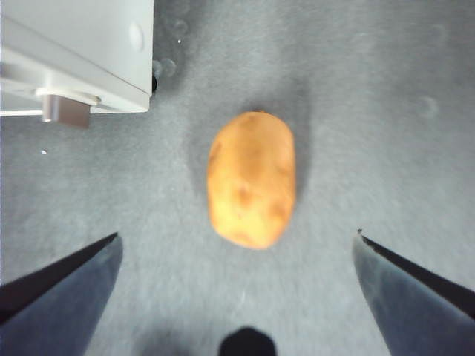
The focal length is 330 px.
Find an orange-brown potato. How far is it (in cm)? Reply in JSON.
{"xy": [251, 179], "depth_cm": 21.8}
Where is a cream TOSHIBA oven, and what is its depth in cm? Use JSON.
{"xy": [75, 52], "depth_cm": 17.1}
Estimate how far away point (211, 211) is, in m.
0.235
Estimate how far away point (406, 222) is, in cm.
24.6
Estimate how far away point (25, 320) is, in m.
0.077
